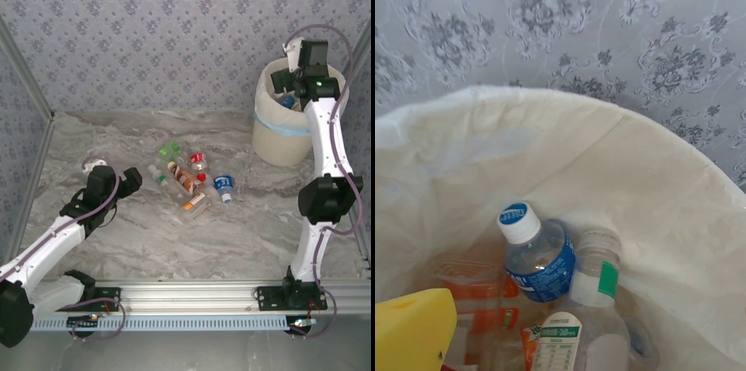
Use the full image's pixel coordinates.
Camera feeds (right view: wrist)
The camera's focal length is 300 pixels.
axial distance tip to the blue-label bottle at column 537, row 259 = 13 centimeters
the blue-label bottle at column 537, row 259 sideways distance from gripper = left 5 centimeters
